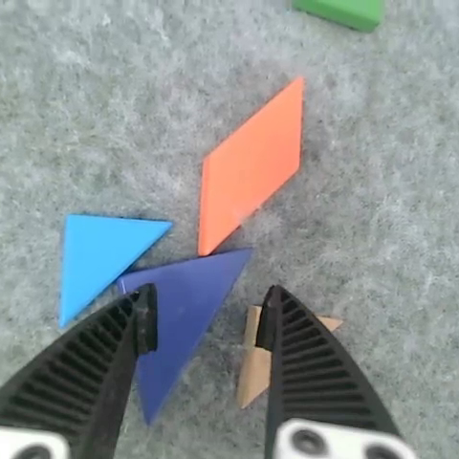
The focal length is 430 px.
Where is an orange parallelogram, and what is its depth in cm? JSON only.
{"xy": [251, 166], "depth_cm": 15.4}
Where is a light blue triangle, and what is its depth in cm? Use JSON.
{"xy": [95, 258], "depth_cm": 13.6}
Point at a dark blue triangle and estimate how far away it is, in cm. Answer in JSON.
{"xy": [181, 305], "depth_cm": 14.3}
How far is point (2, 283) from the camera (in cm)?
13.6
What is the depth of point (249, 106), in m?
0.162
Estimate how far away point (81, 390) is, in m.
0.088
